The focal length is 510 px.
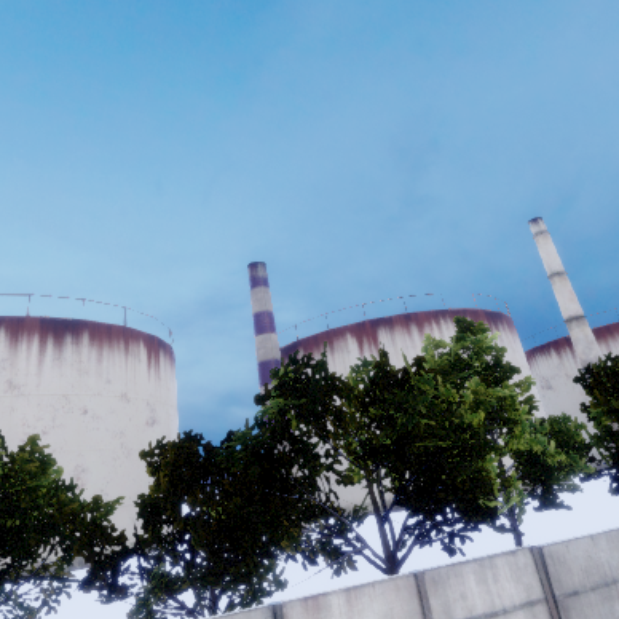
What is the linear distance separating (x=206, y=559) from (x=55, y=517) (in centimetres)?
525

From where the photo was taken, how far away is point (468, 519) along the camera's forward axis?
45.5 feet

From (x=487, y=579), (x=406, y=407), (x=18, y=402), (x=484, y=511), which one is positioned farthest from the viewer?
(x=18, y=402)

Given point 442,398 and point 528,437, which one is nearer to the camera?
point 442,398

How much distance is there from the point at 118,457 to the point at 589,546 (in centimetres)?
6808

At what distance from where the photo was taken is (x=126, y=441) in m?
72.1

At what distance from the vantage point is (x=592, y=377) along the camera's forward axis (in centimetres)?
2422

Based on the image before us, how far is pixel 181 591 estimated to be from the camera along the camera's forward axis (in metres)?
13.6

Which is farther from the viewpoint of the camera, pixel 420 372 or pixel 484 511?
pixel 420 372

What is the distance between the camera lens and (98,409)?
69.7 metres

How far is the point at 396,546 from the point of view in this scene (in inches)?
584

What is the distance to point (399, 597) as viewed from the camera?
1038 cm

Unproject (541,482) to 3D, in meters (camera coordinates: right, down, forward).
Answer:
(7.87, 5.84, 19.27)

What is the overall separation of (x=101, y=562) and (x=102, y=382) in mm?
63997

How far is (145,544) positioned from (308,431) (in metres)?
5.01

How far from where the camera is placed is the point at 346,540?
14.0 metres

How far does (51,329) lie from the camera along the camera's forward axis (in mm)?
68103

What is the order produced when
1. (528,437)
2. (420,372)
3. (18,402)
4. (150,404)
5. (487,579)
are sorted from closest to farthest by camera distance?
(487,579) < (420,372) < (528,437) < (18,402) < (150,404)

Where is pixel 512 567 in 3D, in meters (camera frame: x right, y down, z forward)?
(4.07, 5.18, 11.58)

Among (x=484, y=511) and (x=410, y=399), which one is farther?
(x=484, y=511)

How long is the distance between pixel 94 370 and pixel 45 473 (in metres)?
59.2

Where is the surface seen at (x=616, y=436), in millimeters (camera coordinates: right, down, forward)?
(12693, 5148, 23413)

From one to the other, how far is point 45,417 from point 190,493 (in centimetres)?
6051
